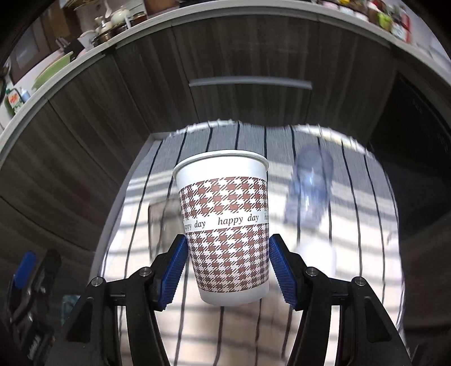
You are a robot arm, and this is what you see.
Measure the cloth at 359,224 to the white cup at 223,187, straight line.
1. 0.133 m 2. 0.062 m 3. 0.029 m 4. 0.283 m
4. 0.283 m
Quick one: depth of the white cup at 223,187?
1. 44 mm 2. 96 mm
2. 96 mm
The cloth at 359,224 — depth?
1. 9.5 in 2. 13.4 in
1. 9.5 in
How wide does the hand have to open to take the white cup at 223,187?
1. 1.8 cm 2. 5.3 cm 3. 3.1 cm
2. 5.3 cm
